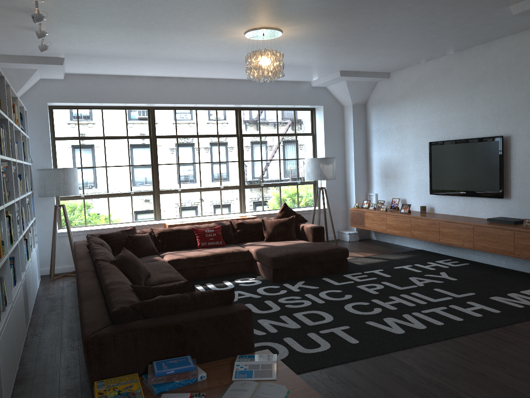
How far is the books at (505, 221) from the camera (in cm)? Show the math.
Edges: (487, 218), (523, 222)
True span ≈ 46.3 cm
Span in the image = √((523 - 487)² + (222 - 218)²) = 36 px
Focal length ≈ 460 px
Distance from the camera = focal length · true span / span in the image = 460 · 46.3 / 36 = 591.6 cm
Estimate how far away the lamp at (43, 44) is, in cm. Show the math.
Edges: (48, 42), (41, 52)
True span ≈ 13.3 cm
Span in the image = √((48 - 41)² + (52 - 42)²) = 12 px
Distance from the camera = focal length · true span / span in the image = 460 · 13.3 / 12 = 509.8 cm
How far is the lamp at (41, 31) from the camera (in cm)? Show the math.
Edges: (37, 14), (42, 39)
True span ≈ 24.3 cm
Span in the image = √((42 - 37)² + (39 - 14)²) = 25 px
Distance from the camera = focal length · true span / span in the image = 460 · 24.3 / 25 = 447.1 cm
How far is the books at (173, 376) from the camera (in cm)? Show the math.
Edges: (147, 374), (197, 368)
True span ≈ 29.1 cm
Span in the image = √((197 - 147)² + (374 - 368)²) = 50 px
Distance from the camera = focal length · true span / span in the image = 460 · 29.1 / 50 = 267.7 cm
